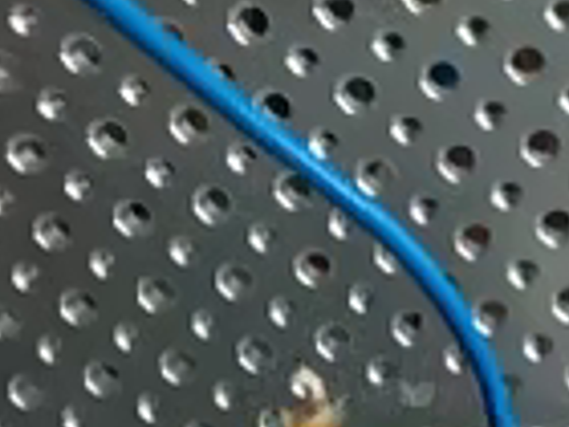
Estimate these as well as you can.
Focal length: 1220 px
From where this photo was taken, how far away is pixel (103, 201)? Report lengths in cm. Somewhere near 31 cm.
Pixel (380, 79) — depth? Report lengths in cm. It's about 28 cm away.
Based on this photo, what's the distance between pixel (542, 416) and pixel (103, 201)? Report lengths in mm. My estimate is 202 mm.
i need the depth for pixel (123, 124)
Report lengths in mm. That's 302 mm.
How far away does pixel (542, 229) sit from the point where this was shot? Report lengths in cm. About 29 cm.
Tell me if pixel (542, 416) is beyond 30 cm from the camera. Nope
